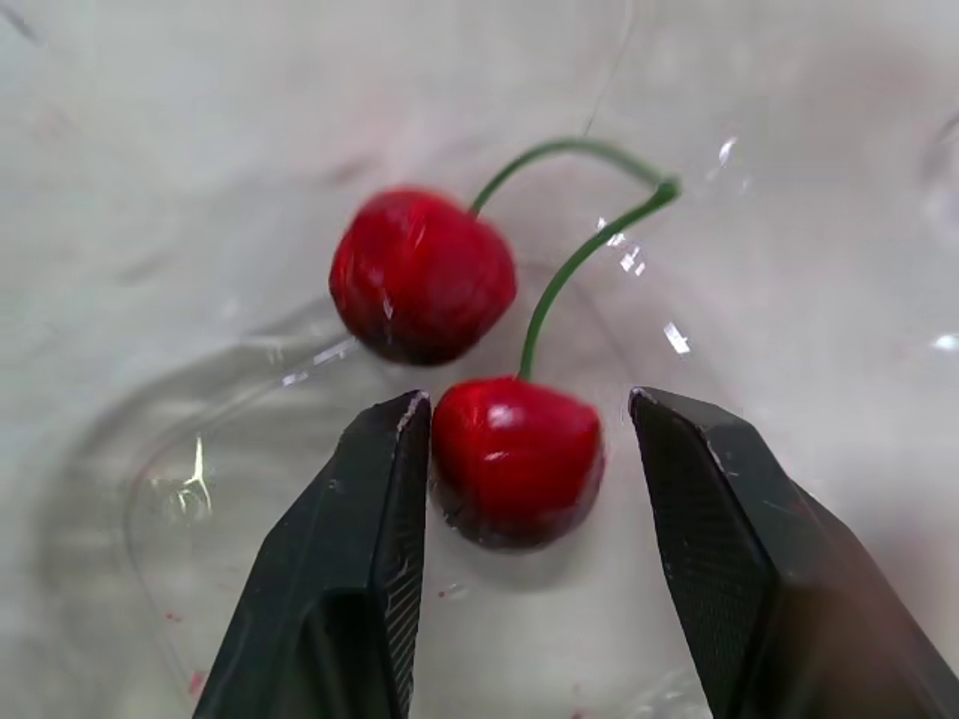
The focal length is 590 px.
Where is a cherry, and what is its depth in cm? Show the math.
Location: (424, 273)
Edge pixels: (344, 233), (492, 325)
Span in pixels = √((492 - 344)² + (325 - 233)²) = 174 px
Real span ≈ 2.9 cm
Depth = focal length × real span / span in pixels = 590 × 2.9 / 174 = 9.8 cm
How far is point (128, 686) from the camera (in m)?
0.10
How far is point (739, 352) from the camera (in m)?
0.12
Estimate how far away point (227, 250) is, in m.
0.12
